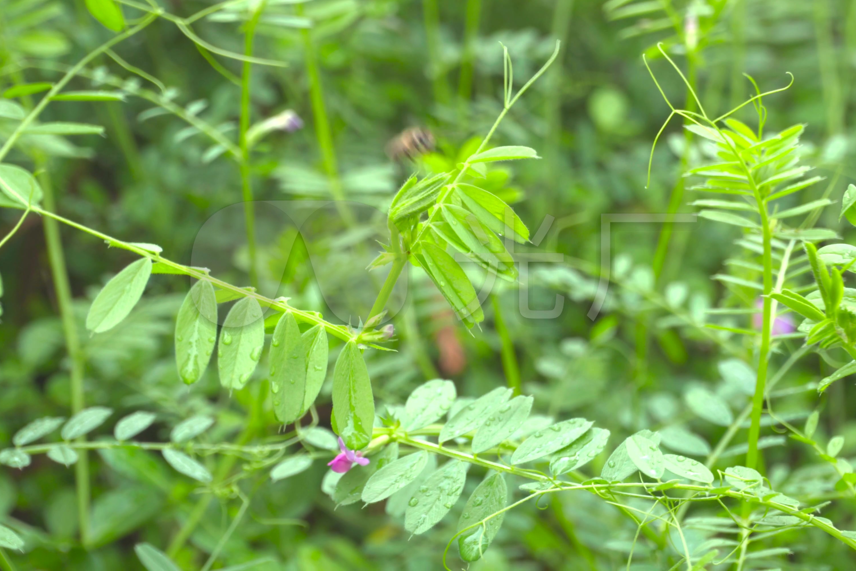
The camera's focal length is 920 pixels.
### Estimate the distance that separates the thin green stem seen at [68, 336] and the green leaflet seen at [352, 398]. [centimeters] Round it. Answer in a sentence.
The distance separating the thin green stem seen at [68, 336] and the green leaflet seen at [352, 398] is roughly 15 cm.

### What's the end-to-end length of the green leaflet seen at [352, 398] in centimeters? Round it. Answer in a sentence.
At full length, the green leaflet seen at [352, 398] measures close to 2 cm.

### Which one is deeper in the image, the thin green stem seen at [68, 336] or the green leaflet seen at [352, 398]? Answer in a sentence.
When the green leaflet seen at [352, 398] and the thin green stem seen at [68, 336] are compared by camera distance, the farther is the thin green stem.

